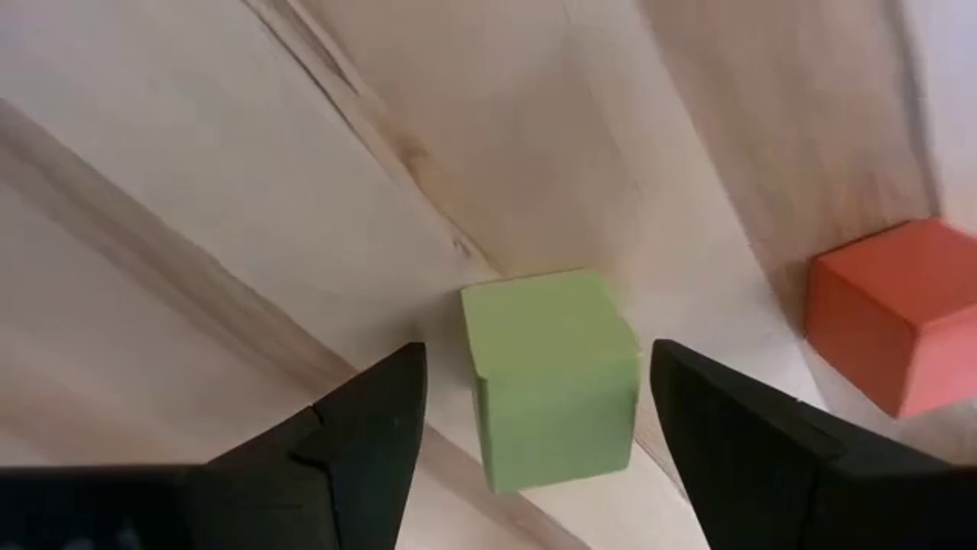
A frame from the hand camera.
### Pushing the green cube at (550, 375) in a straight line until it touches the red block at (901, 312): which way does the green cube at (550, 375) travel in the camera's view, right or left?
right

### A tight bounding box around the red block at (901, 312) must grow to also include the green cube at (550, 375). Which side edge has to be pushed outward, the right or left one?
left

